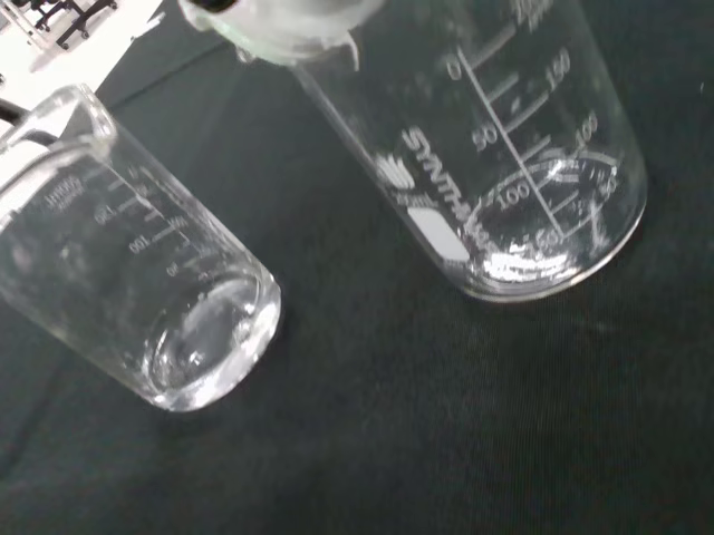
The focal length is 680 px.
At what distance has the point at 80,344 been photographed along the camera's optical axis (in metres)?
0.219

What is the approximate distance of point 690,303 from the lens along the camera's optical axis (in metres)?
0.160

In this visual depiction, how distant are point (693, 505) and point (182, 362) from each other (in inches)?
6.31

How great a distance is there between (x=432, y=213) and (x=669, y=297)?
60mm

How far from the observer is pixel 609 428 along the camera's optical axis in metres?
0.151

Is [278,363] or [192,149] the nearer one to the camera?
[278,363]

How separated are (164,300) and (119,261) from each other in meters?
0.021

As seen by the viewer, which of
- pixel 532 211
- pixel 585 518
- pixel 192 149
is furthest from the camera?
pixel 192 149

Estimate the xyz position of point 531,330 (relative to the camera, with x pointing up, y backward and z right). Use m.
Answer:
(-0.016, -0.181, 0.045)

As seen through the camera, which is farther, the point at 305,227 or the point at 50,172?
the point at 305,227

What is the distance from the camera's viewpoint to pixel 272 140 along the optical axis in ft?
1.159

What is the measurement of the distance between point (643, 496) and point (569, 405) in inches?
1.08

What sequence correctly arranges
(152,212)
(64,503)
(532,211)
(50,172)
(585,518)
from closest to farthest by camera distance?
1. (585,518)
2. (532,211)
3. (50,172)
4. (152,212)
5. (64,503)

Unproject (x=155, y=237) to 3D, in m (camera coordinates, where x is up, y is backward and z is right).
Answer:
(0.010, -0.216, -0.065)

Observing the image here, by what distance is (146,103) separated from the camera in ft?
1.745

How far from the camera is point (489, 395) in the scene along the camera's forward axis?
0.574 feet

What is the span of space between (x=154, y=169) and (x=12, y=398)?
0.585 ft

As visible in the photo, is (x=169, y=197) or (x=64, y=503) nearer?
(x=169, y=197)

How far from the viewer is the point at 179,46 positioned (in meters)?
0.595

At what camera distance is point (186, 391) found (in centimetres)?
23.6

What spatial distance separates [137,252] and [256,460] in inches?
2.92

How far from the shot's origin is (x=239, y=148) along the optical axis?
1.218 ft

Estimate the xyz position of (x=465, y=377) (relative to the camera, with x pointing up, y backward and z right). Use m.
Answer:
(-0.029, -0.183, 0.028)
